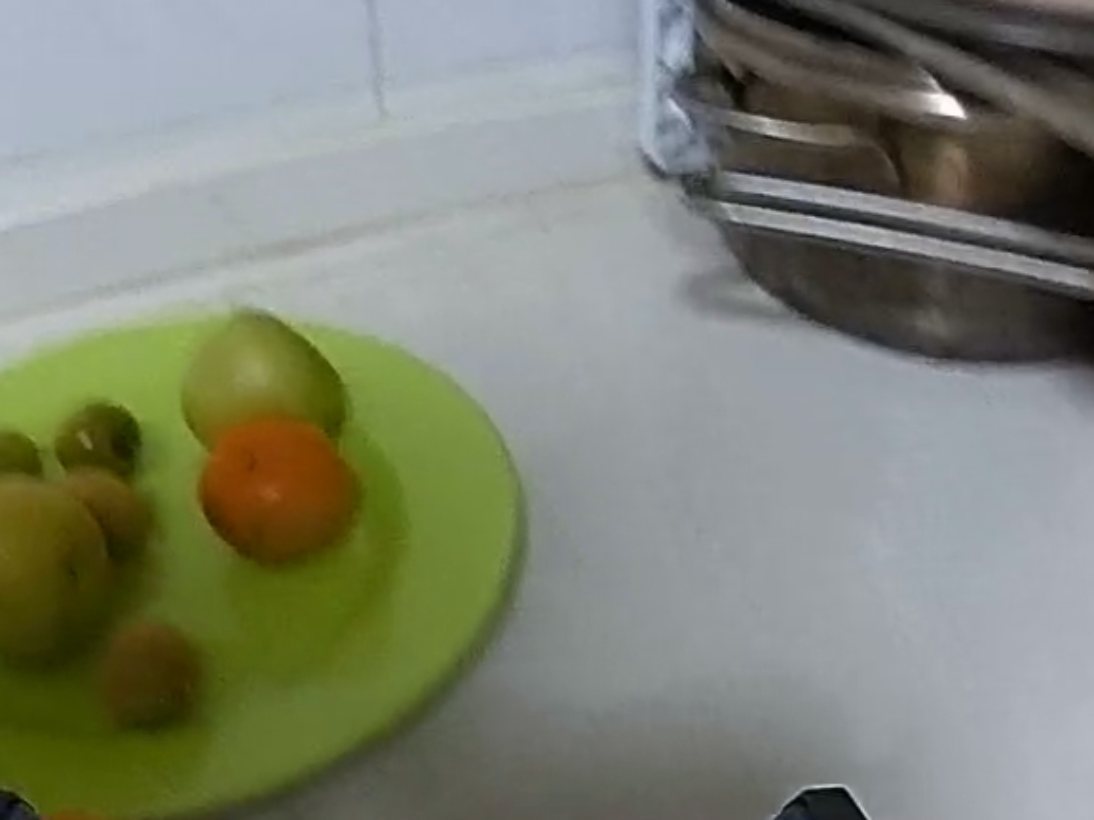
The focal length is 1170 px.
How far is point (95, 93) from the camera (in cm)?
45.3
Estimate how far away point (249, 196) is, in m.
0.487
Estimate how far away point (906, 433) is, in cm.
37.4
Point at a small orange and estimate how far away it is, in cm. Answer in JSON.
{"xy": [278, 488], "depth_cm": 32.0}
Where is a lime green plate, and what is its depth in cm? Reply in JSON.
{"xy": [320, 652], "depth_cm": 30.4}
